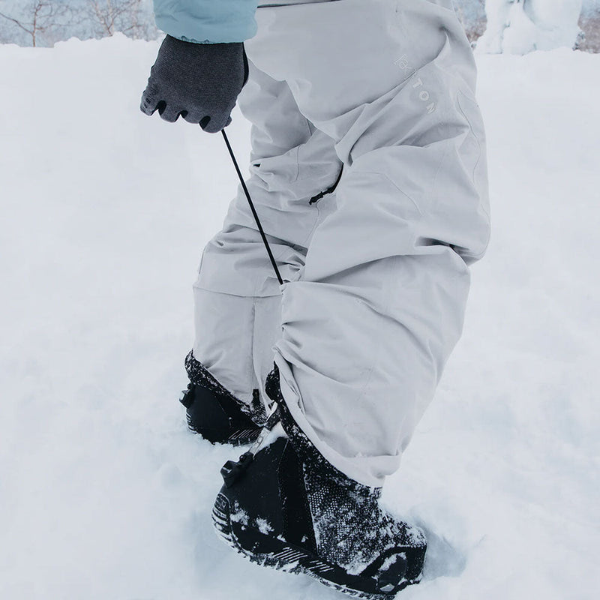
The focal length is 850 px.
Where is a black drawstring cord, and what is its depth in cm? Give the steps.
Position in the image: (253, 208)
Endpoints: (222, 129), (282, 283)
Size in pixels = √((282 - 222)² + (283 - 129)²) = 165 px
Physical size ≈ 22.8 cm
Depth = focal length · physical size / size in pixels = 850 · 22.8 / 165 = 117.5 cm
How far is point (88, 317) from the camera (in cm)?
160.8
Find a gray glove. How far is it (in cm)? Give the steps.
Position in the image: (196, 82)
Endpoints: (142, 97), (247, 68)
Size in pixels = √((247 - 142)² + (97 - 68)²) = 109 px
Physical size ≈ 13.5 cm
Depth = focal length · physical size / size in pixels = 850 · 13.5 / 109 = 105.3 cm
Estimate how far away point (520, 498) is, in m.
1.155
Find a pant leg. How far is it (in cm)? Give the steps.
Position in the image: (241, 247)
Endpoints: (226, 385), (286, 85)
Size in pixels = √((286 - 226)² + (385 - 85)²) = 306 px
Physical size ≈ 45.3 cm
Depth = focal length · physical size / size in pixels = 850 · 45.3 / 306 = 125.8 cm
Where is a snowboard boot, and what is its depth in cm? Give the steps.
Position in the image: (219, 409)
Endpoints: (185, 367), (254, 440)
Size in pixels = √((254 - 185)² + (440 - 367)²) = 100 px
Physical size ≈ 14.6 cm
Depth = focal length · physical size / size in pixels = 850 · 14.6 / 100 = 124.1 cm
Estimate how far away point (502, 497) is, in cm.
115.0
